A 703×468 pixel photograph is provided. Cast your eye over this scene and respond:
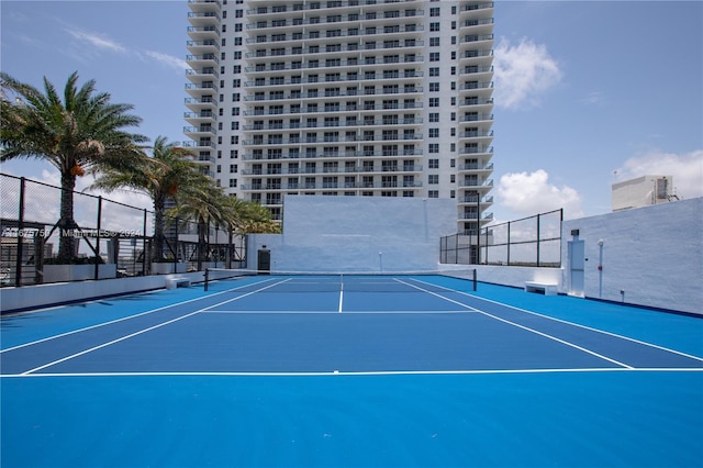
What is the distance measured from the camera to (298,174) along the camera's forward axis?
72.8 metres

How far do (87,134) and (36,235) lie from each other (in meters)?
5.43

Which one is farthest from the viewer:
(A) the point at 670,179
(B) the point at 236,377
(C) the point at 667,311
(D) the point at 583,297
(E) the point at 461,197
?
(E) the point at 461,197

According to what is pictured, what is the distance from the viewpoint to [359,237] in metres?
41.4

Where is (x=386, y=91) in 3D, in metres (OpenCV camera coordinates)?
(6.55, -26.92, 74.81)

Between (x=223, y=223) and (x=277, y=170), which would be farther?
(x=277, y=170)

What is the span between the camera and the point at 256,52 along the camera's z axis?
7888cm

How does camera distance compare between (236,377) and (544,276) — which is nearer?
(236,377)

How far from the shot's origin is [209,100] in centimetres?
7888

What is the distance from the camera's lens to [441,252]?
41.7 meters

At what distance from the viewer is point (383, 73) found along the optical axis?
75562mm

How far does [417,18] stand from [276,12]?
27.9m

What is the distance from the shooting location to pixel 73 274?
1620cm

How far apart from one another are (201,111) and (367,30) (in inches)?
1433

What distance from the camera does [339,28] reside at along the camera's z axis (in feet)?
251

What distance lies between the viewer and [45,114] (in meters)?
16.8

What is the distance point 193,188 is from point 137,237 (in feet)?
27.6

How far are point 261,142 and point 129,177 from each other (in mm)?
53999

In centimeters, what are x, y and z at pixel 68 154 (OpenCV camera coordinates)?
(-1222, -344, 1708)

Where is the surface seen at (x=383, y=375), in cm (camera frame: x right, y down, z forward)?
(52, 226, 634)

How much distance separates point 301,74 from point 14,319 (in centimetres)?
7289

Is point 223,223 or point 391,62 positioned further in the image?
point 391,62

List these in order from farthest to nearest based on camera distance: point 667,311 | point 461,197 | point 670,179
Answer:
point 461,197 > point 670,179 > point 667,311
